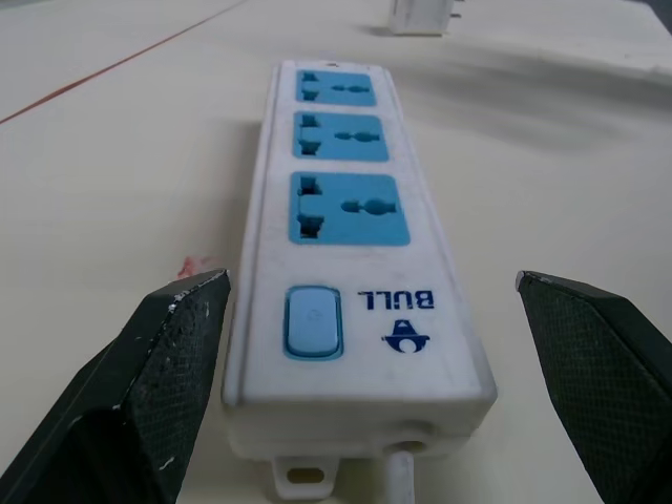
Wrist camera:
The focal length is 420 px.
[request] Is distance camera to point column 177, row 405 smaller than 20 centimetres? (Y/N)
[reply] Y
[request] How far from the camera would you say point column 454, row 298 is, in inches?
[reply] I'd estimate 3.8 inches.
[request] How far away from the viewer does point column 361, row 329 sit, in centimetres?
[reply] I'd estimate 8.9 centimetres.
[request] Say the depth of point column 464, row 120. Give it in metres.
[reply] Depth: 0.241 metres.
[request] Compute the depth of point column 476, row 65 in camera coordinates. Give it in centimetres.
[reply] I'd estimate 31.2 centimetres.
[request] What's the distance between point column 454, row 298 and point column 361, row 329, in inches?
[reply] approx 1.0 inches
